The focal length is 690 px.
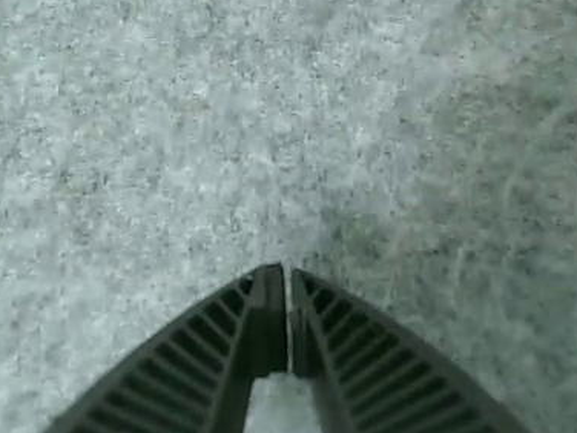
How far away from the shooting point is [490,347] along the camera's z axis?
15.2 centimetres

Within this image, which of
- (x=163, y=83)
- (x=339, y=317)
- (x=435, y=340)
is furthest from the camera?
(x=163, y=83)

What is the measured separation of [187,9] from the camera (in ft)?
0.590

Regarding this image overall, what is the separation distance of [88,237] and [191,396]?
8.1 centimetres

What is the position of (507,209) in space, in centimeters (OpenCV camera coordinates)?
(5.0, -0.2, 15.7)

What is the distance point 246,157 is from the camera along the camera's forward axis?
169 mm

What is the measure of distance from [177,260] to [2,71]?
0.231 feet

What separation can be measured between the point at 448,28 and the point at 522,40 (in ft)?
0.060

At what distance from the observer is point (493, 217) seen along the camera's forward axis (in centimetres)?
15.7

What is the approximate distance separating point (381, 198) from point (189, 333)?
0.066 meters

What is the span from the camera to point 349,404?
0.096 m

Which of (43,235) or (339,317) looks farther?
(43,235)

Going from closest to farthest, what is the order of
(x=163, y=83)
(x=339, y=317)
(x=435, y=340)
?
(x=339, y=317) < (x=435, y=340) < (x=163, y=83)

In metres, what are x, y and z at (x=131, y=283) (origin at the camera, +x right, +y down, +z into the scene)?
(-0.037, 0.015, 0.167)

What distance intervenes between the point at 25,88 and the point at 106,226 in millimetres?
44

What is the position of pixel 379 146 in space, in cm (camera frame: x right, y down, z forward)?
(2.2, -1.7, 16.5)

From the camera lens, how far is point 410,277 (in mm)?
157

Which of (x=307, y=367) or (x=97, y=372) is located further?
(x=97, y=372)

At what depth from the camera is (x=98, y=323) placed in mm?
165

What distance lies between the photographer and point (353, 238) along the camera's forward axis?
161 millimetres

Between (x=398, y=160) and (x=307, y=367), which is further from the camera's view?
(x=398, y=160)

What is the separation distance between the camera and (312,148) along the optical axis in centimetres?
16.7

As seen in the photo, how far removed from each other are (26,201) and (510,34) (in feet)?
0.414
